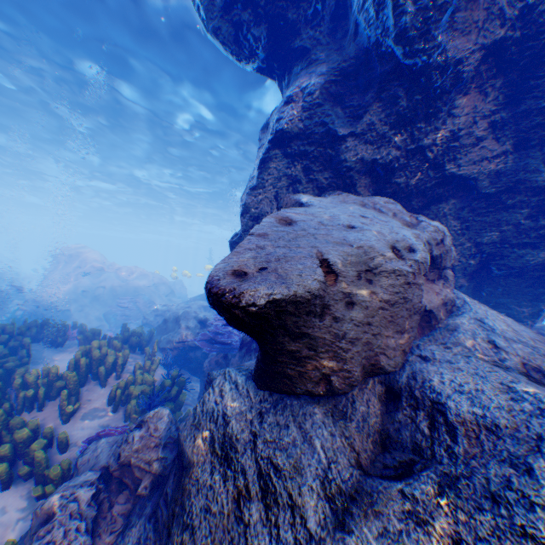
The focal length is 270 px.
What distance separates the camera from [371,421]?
2.29 meters

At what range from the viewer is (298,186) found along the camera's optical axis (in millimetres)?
4781

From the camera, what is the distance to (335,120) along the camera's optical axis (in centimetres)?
422

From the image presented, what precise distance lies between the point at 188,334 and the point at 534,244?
8.52 m

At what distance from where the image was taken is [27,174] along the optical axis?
2794 cm

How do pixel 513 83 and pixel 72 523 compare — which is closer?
pixel 72 523

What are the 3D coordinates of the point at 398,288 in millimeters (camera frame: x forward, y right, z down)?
(2654, 1232, 153)

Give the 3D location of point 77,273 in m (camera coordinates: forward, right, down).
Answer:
(20.22, -14.50, 0.09)

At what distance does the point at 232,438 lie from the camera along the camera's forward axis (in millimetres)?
2207

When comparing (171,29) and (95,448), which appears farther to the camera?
(171,29)

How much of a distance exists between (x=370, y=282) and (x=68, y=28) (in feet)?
48.0

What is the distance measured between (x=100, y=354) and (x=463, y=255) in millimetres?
7819

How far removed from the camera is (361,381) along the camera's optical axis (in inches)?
93.8

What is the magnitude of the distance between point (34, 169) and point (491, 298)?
36.1 m

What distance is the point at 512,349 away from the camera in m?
3.00

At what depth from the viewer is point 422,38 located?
332cm

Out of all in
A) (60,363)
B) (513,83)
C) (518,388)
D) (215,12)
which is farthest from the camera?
(60,363)

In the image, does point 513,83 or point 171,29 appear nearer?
point 513,83

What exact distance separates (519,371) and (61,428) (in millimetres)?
6777

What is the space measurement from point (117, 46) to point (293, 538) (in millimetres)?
15240

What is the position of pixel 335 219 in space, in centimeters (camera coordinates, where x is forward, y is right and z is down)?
(296, 69, -58)

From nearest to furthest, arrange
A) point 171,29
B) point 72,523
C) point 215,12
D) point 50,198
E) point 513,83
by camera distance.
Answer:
1. point 72,523
2. point 513,83
3. point 215,12
4. point 171,29
5. point 50,198

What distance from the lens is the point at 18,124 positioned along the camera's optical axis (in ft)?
58.5
